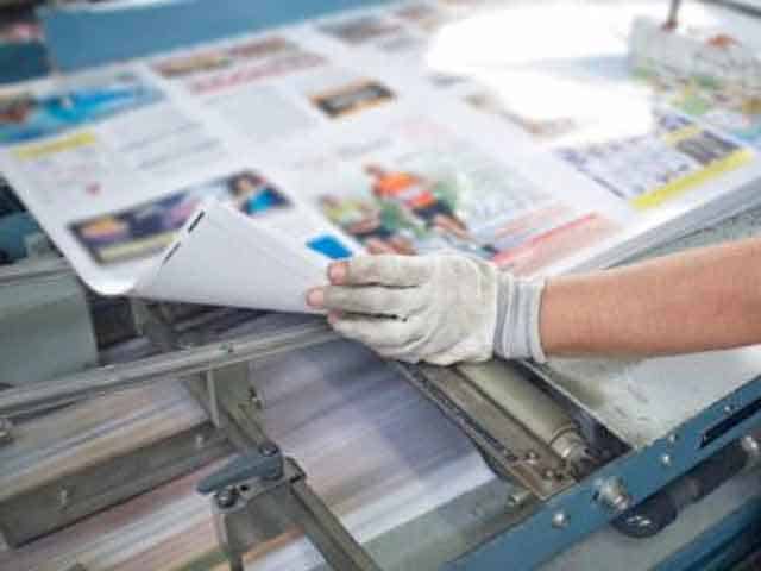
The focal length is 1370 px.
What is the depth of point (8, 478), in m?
1.172
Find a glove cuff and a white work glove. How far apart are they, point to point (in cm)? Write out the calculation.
Glove cuff: pixel (519, 319), depth ~ 115.1 cm
White work glove: pixel (433, 308), depth ~ 113.7 cm
Offset in the image plane ~ 7.3 cm
Depth offset = 115.1 - 113.7 = 1.4 cm
Distance = sqrt(offset in the image plane**2 + depth offset**2) = sqrt(7.3**2 + 1.4**2) = 7.4 cm
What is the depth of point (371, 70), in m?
1.661
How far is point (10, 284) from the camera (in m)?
1.207
